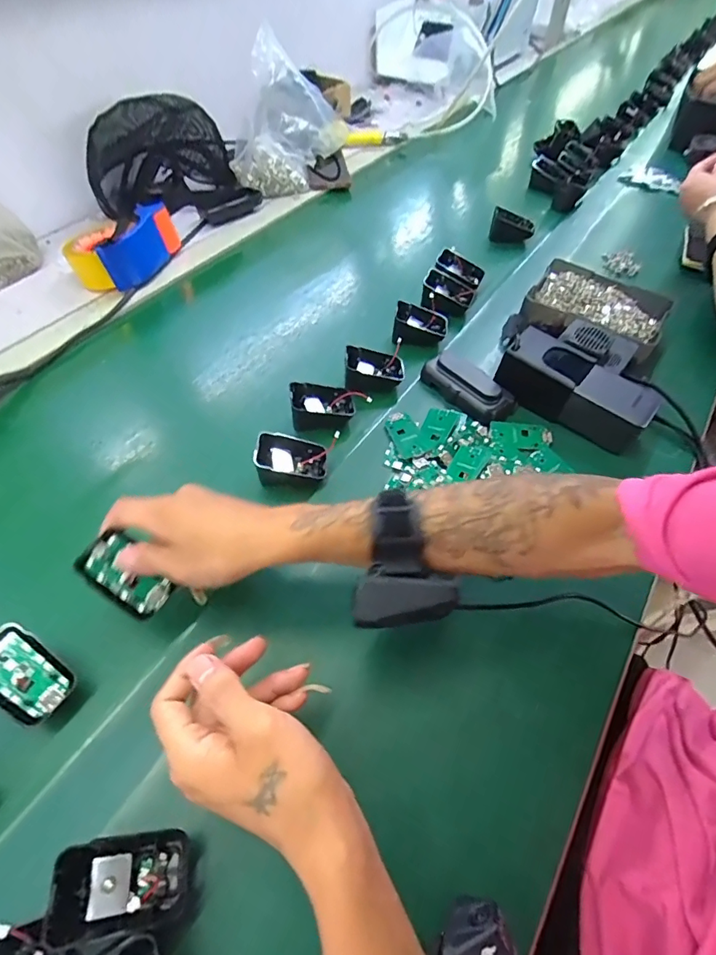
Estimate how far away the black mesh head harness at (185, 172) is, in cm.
77.9
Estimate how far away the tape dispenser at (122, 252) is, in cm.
68.3
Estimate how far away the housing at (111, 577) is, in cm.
35.8
